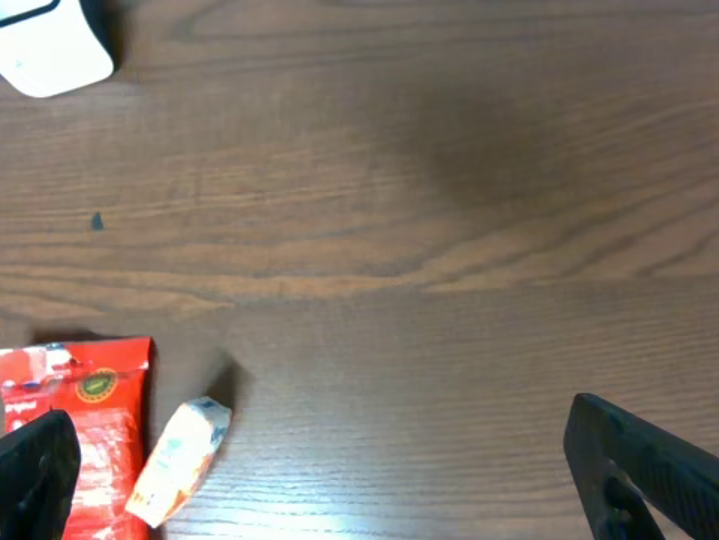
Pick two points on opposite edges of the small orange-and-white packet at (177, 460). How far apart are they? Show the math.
Real size ~ 3.8 cm
Edges: (154, 448), (204, 475)
Size in pixels = sqrt((204 - 154)**2 + (475 - 448)**2) = 57 px
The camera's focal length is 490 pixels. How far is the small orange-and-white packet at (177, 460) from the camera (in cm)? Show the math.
Depth = focal length * real size / size in pixels = 490 * 3.8 / 57 = 32.7 cm
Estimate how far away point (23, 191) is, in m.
0.415
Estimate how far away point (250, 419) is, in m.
0.349
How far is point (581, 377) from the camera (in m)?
0.320
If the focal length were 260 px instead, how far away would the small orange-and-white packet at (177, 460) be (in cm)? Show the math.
Depth = focal length * real size / size in pixels = 260 * 3.8 / 57 = 17.3 cm
